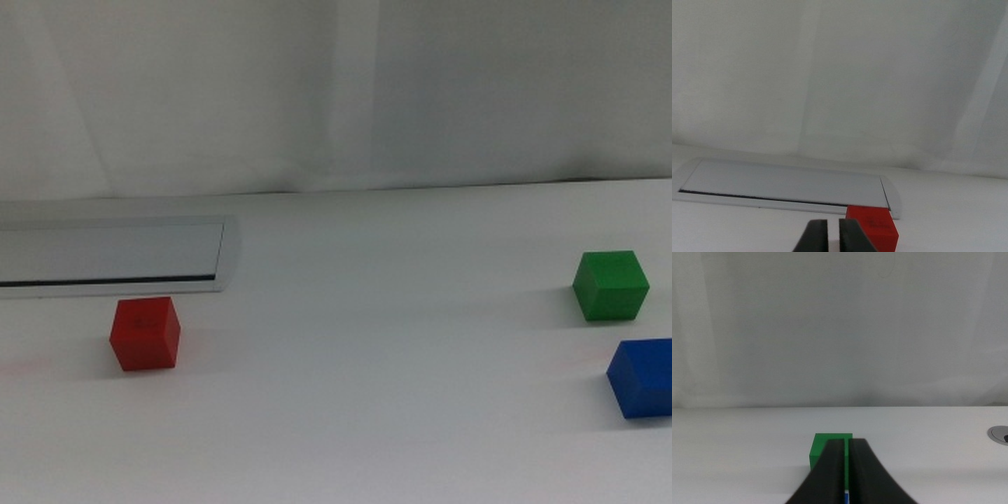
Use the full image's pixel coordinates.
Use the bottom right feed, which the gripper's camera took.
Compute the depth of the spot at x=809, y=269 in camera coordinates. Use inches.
roughly 20.6 inches

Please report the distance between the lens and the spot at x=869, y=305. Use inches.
roughly 21.6 inches

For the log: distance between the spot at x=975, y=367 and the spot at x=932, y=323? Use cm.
roughly 12.2 centimetres

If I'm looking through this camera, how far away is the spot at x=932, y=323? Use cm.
roughly 56.4 centimetres

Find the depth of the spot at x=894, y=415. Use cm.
roughly 56.8 centimetres

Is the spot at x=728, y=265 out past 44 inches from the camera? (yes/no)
no

